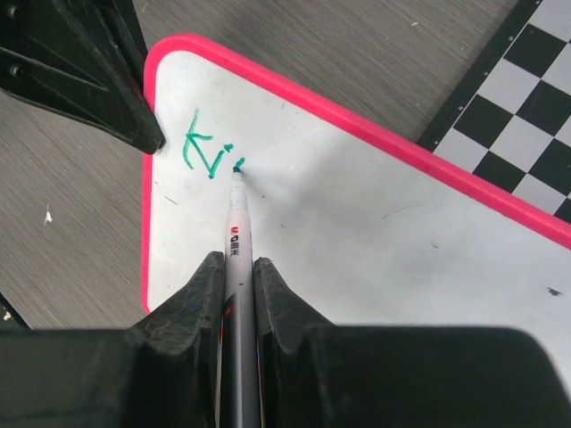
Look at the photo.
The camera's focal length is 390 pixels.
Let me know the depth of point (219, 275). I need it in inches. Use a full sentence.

From where the picture was taken, point (219, 275) is about 4.7 inches away.

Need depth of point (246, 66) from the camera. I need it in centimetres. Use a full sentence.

The distance between the lens and point (246, 66) is 14.6 centimetres.

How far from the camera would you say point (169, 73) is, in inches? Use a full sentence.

The distance from the camera to point (169, 73) is 6.3 inches.

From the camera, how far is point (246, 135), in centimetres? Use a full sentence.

The z-distance from the camera to point (246, 135) is 16.5 centimetres.

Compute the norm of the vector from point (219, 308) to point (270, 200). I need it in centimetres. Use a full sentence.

distance from point (219, 308) to point (270, 200) is roughly 8.6 centimetres

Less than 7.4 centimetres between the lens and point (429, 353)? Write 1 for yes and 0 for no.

1

